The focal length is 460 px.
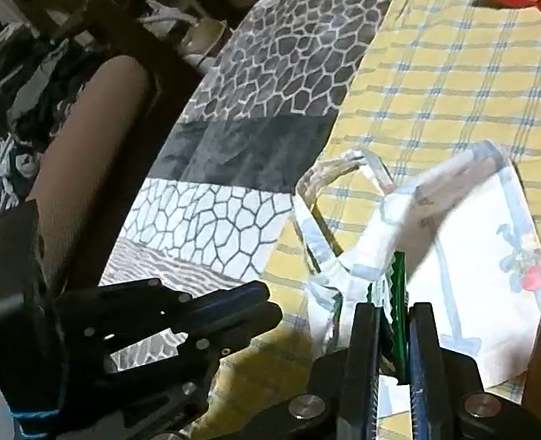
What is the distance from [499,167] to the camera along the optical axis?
0.944ft

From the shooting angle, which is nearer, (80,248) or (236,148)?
(236,148)

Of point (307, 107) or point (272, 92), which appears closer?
point (307, 107)

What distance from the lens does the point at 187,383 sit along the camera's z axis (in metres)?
0.212

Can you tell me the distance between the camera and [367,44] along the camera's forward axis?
1.565ft

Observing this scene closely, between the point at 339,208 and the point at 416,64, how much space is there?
16.2cm

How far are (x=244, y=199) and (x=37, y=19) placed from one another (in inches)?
56.40

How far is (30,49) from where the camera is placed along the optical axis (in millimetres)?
1094

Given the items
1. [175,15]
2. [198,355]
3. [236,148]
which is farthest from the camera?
[175,15]

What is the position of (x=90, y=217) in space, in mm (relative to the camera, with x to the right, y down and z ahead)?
(-440, -2, 1047)

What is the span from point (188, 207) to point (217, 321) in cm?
33.3

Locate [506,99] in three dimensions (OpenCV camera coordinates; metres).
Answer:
(0.187, -0.098, 0.325)

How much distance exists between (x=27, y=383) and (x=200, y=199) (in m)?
0.396

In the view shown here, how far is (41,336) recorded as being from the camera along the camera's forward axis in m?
0.162

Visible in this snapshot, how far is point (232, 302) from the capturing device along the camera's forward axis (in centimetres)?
25.1

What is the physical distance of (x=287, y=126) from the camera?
501mm

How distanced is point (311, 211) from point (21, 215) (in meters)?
0.262

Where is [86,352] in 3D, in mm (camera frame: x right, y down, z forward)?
(-103, 70, 229)

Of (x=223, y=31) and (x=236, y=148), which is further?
(x=223, y=31)

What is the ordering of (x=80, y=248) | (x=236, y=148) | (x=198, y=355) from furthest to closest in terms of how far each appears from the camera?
(x=80, y=248) → (x=236, y=148) → (x=198, y=355)

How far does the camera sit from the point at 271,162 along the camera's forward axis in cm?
48.9

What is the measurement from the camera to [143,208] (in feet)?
2.101

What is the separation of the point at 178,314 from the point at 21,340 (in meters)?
0.109
